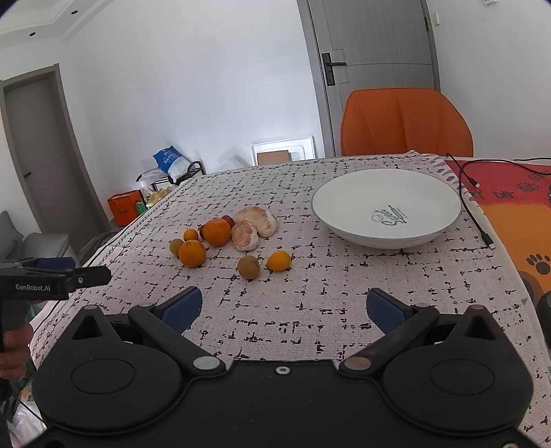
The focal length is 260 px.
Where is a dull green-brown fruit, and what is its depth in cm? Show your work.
Location: (247, 266)
Opposite edges: (248, 255), (248, 280)
Apparent size = 280 - 255 = 25 px
Actual size ≈ 2.8 cm
Distance from the camera = focal length × actual size / apparent size = 260 × 2.8 / 25 = 29.1 cm
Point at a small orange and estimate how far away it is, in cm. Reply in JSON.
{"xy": [192, 252], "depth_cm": 32.6}
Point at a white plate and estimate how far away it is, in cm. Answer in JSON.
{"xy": [381, 207], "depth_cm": 36.5}
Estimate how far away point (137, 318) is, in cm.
7.4
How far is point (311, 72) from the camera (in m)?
1.51
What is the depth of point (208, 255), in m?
0.35
